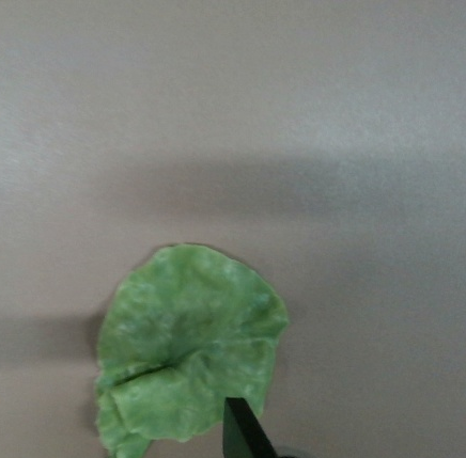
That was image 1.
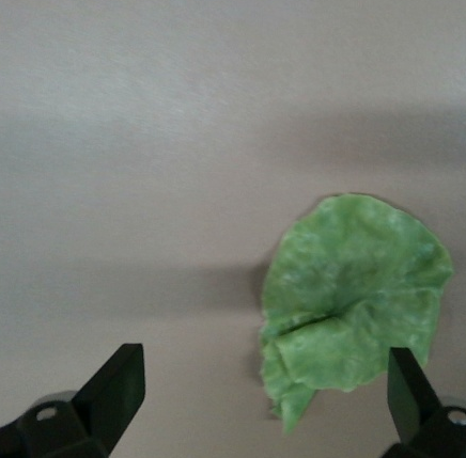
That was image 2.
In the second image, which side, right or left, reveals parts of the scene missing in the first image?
Left.
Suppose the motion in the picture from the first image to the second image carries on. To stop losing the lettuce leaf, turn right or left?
Right.
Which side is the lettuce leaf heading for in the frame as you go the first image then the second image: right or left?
Right.
